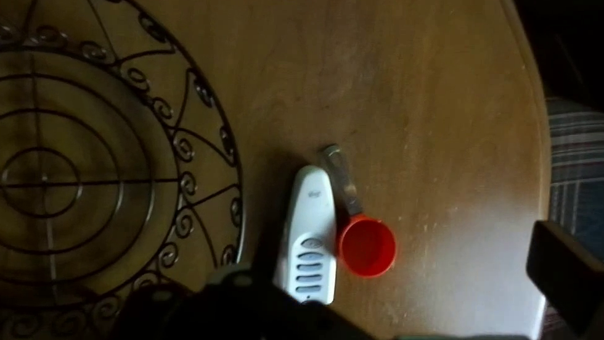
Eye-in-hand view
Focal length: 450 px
Q: Is it pixel <269, 104> or pixel <589, 225> that's closer to the camera? Answer in a sentence.
A: Pixel <269, 104> sits closer.
Q: Is the cup at <368, 247> at less than 79 centimeters from the camera?
A: yep
Q: I need to know which of pixel <37, 34> and pixel <334, 292> is farther from the camera. Answer in a sentence.
A: I think pixel <334, 292>.
Q: how far away is pixel <583, 224> from the camera in this shot
[centimeters] Answer in a sentence.
A: The depth is 86.3 centimeters.
